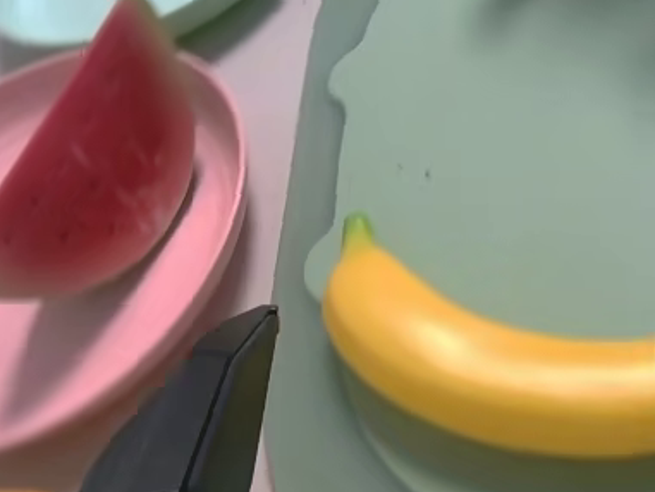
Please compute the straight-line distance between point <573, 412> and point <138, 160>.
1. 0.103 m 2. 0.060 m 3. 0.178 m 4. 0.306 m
3
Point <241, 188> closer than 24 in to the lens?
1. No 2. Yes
2
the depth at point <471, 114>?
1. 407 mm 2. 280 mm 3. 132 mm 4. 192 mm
2
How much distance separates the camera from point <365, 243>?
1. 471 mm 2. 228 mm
2
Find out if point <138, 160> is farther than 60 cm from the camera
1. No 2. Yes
1
